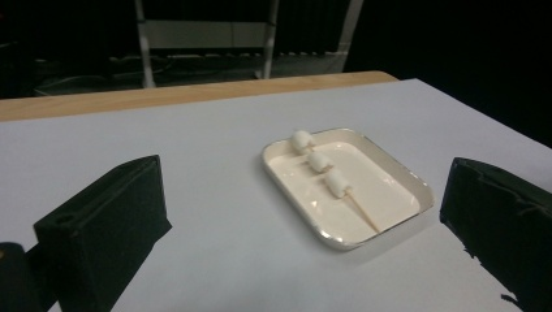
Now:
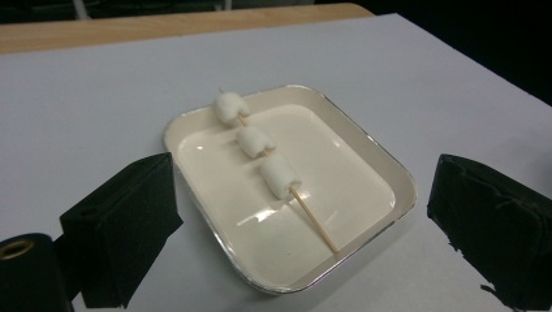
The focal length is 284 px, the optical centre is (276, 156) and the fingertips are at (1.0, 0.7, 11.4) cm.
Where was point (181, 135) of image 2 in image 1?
[271, 157]
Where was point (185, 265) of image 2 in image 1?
[283, 231]
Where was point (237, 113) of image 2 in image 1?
[307, 144]
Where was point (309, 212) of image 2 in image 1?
[359, 207]
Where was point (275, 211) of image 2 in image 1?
[336, 205]
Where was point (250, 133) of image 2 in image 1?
[317, 155]
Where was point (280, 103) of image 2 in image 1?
[333, 140]
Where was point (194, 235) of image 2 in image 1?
[285, 216]
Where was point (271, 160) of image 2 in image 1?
[332, 173]
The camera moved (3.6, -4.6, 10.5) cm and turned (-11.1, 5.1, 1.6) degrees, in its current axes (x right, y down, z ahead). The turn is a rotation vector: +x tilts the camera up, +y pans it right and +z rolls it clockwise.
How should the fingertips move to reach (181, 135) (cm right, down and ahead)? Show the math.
Same point in image 1: (271, 157)
Lens distortion: small
With the camera's turn undone = (271, 157) rotated by (11.1, -5.1, -1.6) degrees = (244, 102)
Parallax in x = 244 - 181 = 63 px
Pixels from centre = 244 - 276 = -32 px
Depth = (focal length × move right - pixels from centre × move ahead) / parallax = (284 × 3.6 - (-32) × 10.5) / 63 = (1022.4 - (-336)) / 63 = 1358.4 / 63 = 21.6 cm
Right of the camera = (x - centre x) × depth / focal length = (181 - 276) × 21.6 / 284 = -7.2 cm
Down from the camera = (y - centre y) × depth / focal length = (135 - 156) × 21.6 / 284 = -1.6 cm
From the fingertips = (right, down, depth) - fingertips = (-7.2, -1.6, 21.6) - (1.0, 0.7, 11.4) = (-8.2, -2.3, 10.2) cm
Is that point where the fingertips would close? no
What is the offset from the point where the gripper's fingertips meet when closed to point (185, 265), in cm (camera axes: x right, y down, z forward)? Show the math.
Same point in image 1: (283, 231)
Lens distortion: small
With the camera's turn undone = (283, 231) rotated by (11.1, -5.1, -1.6) degrees = (259, 175)
Parallax in y = 175 - 265 = -90 px
Pixels from centre = 175 - 156 = 19 px
Depth = (focal length × move down - pixels from centre × move ahead) / parallax = (284 × (-4.6) - 19 × 10.5) / (-90) = (-1306.4 - 199.5) / (-90) = -1505.9 / (-90) = 16.7 cm
Right of the camera = (x - centre x) × depth / focal length = (185 - 276) × 16.7 / 284 = -5.4 cm
Down from the camera = (y - centre y) × depth / focal length = (265 - 156) × 16.7 / 284 = 6.4 cm
From the fingertips = (right, down, depth) - fingertips = (-5.4, 6.4, 16.7) - (1.0, 0.7, 11.4) = (-6.4, 5.7, 5.3) cm
Is that point where the fingertips would close? no
